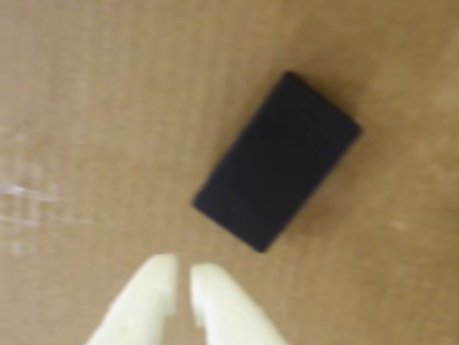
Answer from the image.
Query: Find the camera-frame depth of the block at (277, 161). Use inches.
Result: Measured from the camera, the block at (277, 161) is 7.0 inches away.
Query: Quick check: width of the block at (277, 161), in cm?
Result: For the block at (277, 161), the width is 2.2 centimetres.
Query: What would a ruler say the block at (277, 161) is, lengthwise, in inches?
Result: The span of the block at (277, 161) along its longest direction is 1.6 inches.
